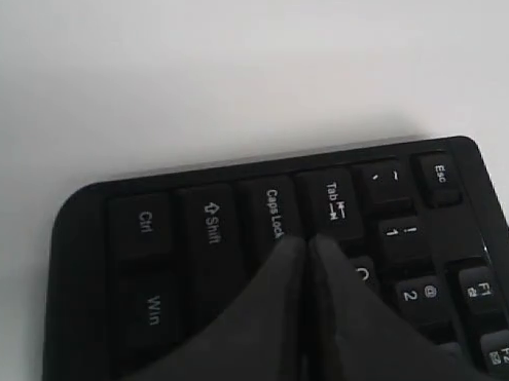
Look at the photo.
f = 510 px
Robot self-check: advance 5 cm in gripper direction; still short of the keyboard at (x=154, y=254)?
Answer: No.
Which direction and how far sideways to align the fingertips with the keyboard? No need to be exact. Reply in plain English.
Answer: Measured sideways from the fingers, the position of the keyboard is 4 cm left.
